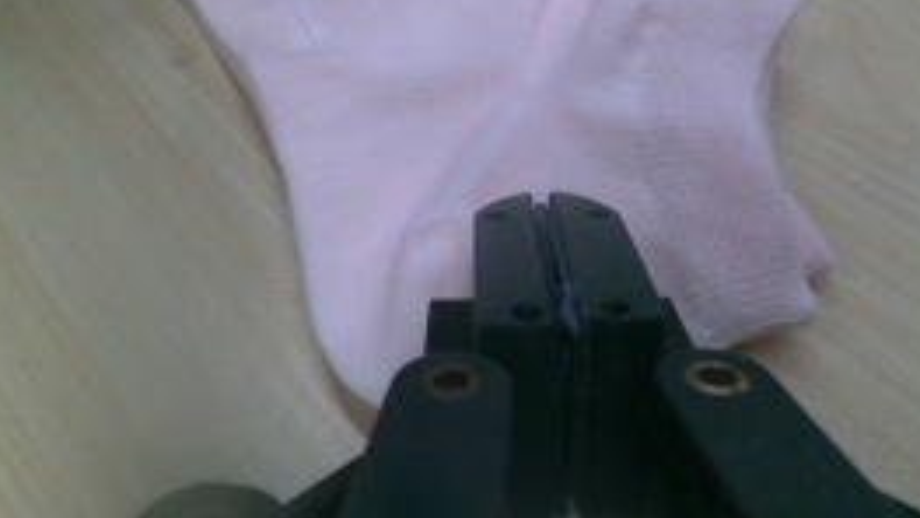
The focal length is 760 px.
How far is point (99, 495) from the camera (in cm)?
10.4
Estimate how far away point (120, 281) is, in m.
0.122
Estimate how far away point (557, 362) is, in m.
0.068
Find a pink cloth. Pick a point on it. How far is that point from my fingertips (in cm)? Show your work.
Where the fingertips would meet: at (534, 257), depth ≈ 11.2 cm
Pink cloth: at (487, 50), depth ≈ 13.2 cm
Ahead = object depth − fingertip depth = 13.2 − 11.2 = 2.0 cm
Right of the fingertips ≈ -0.6 cm
Down from the fingertips ≈ -3.5 cm
Straight-line distance = √(ahead² + right² + down²) = √(2.0² + (-0.6)² + (-3.5)²) = 4.1 cm
